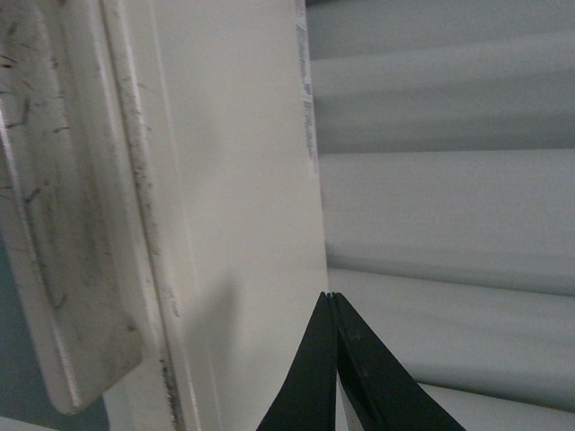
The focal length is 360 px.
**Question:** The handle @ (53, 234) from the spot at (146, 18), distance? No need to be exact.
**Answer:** 0.07 meters

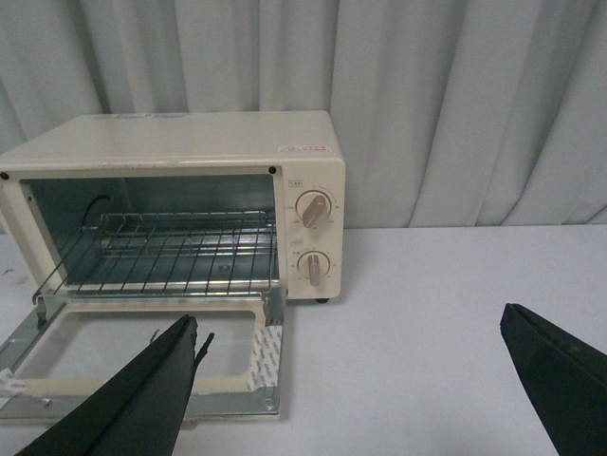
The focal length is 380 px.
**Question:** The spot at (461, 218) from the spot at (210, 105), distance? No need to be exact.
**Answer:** 0.44 meters

